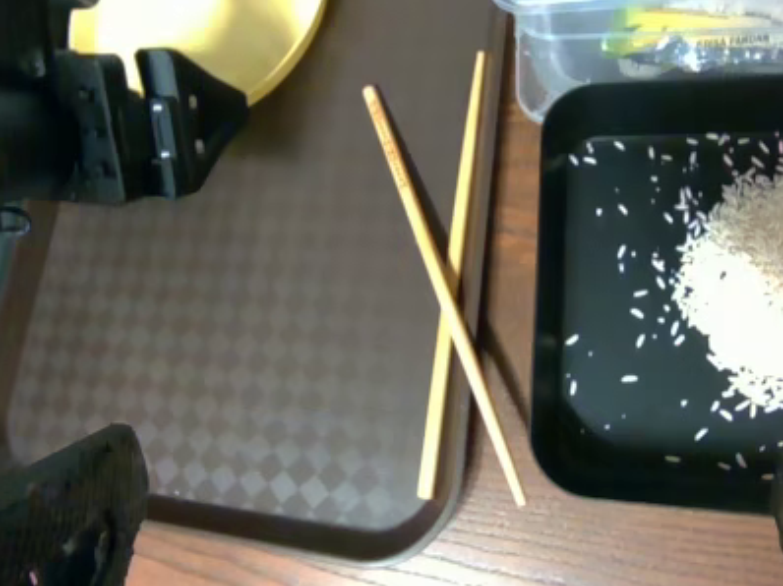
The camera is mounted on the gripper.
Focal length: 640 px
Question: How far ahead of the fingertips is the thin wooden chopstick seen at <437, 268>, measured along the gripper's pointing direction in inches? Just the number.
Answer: 8.9

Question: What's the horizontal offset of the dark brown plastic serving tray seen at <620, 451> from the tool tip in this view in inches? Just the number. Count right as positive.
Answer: 3.0

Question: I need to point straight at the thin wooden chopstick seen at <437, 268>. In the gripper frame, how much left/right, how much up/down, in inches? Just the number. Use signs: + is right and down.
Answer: (-0.3, 2.9)

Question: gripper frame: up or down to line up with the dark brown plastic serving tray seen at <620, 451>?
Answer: down

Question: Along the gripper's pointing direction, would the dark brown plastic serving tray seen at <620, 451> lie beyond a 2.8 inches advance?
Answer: Yep

